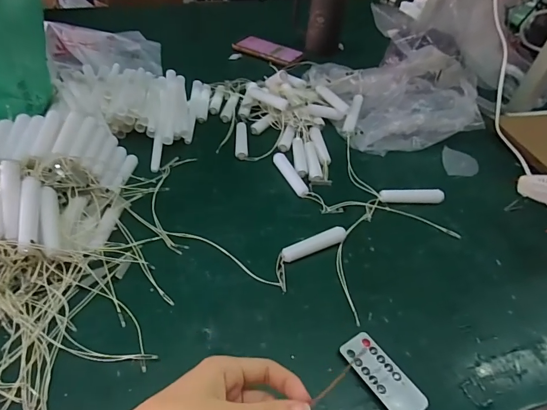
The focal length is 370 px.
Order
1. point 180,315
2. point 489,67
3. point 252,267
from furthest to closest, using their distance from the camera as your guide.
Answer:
1. point 489,67
2. point 252,267
3. point 180,315

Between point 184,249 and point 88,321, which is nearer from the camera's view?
point 88,321

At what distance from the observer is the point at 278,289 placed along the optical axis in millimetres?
433

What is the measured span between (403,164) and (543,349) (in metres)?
0.322

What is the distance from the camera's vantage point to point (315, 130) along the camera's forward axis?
2.168 feet

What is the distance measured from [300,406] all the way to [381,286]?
0.835 ft

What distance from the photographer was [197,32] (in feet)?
3.298

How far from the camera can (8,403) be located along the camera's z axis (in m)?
0.316

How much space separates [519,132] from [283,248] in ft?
2.236

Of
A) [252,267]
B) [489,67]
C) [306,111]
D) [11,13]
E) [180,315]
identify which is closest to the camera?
[180,315]

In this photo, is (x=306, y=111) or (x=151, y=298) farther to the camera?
(x=306, y=111)

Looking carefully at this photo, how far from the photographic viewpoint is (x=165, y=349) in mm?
366

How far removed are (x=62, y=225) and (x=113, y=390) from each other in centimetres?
19.5

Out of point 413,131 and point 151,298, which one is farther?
point 413,131

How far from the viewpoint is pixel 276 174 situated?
1.895ft

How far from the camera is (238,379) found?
0.842ft

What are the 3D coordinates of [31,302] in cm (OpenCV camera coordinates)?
(-25.8, 10.4, 37.9)

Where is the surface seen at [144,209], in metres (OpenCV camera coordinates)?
(-0.174, 0.006, 0.490)

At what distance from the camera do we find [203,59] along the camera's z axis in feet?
3.332

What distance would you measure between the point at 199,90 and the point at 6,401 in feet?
1.818

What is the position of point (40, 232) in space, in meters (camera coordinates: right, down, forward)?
(-0.258, 0.030, 0.393)

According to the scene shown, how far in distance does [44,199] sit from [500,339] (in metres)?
0.531

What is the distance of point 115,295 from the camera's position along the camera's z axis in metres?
0.401
